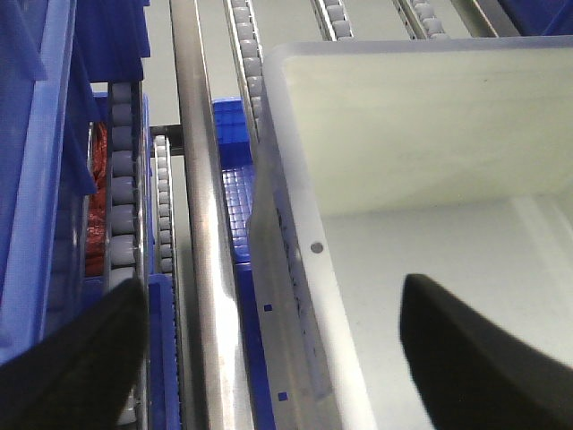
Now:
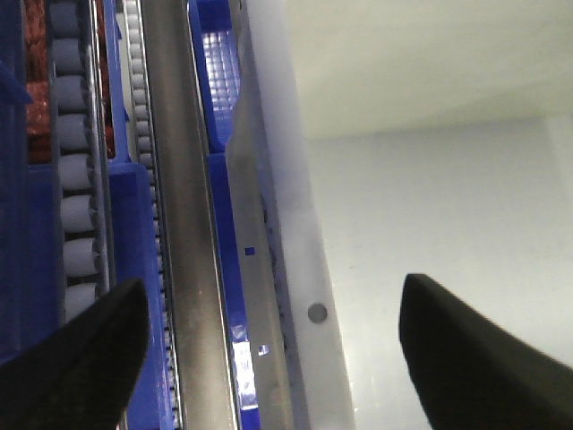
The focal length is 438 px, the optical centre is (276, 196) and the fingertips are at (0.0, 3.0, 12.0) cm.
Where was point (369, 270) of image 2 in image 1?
[373, 325]
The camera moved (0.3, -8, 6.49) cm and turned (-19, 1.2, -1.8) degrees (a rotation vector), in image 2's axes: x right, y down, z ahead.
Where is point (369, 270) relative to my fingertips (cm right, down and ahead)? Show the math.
Match in image 1: (373, 325)
Lens distortion: small
Corrected for the turn = (373, 325) rotated by (19, -1.2, 1.8) degrees = (358, 179)
Shift in y = 179 - 270 = -91 px
Pixels from centre = 179 - 196 = -17 px
Depth = (focal length * move down - pixels from centre * move ahead) / shift = (438 * (-8) - (-17) * 6.49) / (-91) = (-3504 - (-110.33)) / (-91) = -3393.67 / (-91) = 37.3 cm
Right of the camera = (x - centre x) * depth / focal length = (369 - 276) * 37.3 / 438 = 7.9 cm
Down from the camera = (y - centre y) * depth / focal length = (270 - 196) * 37.3 / 438 = 6.3 cm
From the fingertips = (right, down, depth) - fingertips = (7.9, 6.3, 37.3) - (0.0, 3.0, 12.0) = (7.9, 3.3, 25.3) cm
Between the fingers? no
